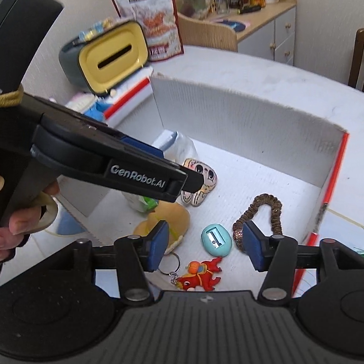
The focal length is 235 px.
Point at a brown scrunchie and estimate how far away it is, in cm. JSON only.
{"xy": [258, 211], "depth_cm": 28.2}
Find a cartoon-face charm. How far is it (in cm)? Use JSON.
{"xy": [210, 181], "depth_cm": 29.4}
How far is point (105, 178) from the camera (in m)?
0.10
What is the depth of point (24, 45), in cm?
6.7
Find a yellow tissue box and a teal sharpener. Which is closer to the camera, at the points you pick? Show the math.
Yellow tissue box: at (114, 55), depth: about 45.4 cm
Teal sharpener: at (217, 239), depth: about 24.9 cm
Depths: 24.9 < 45.4
Answer: teal sharpener
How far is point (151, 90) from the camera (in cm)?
32.4
